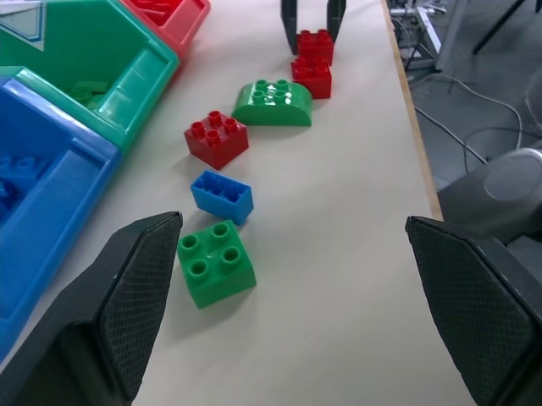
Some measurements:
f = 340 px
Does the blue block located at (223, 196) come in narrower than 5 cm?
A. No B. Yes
B
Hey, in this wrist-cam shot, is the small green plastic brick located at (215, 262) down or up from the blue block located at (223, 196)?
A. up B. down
B
